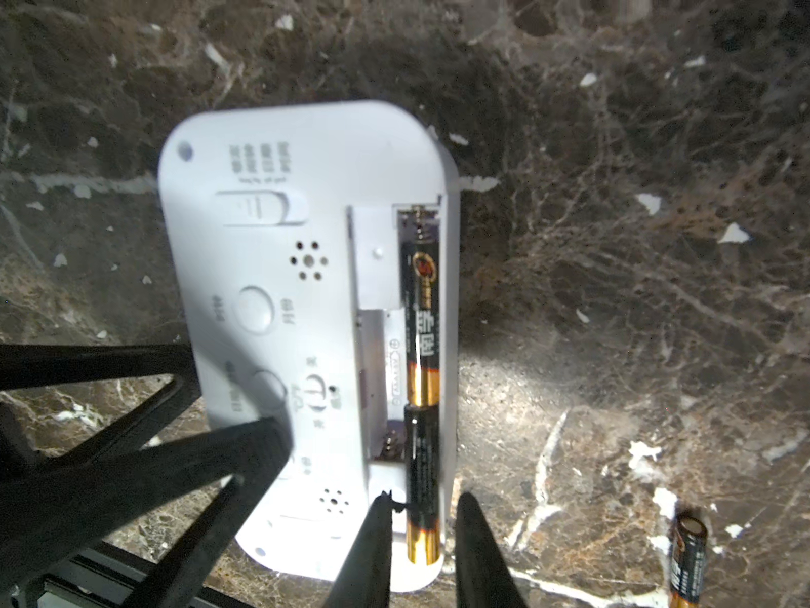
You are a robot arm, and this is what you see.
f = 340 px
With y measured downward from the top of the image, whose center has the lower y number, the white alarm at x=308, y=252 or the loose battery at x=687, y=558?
the white alarm

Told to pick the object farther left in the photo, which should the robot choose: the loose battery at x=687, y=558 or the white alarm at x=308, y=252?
the white alarm

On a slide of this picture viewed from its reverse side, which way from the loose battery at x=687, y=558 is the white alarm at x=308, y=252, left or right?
right

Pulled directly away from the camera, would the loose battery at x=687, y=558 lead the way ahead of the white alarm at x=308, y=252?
yes

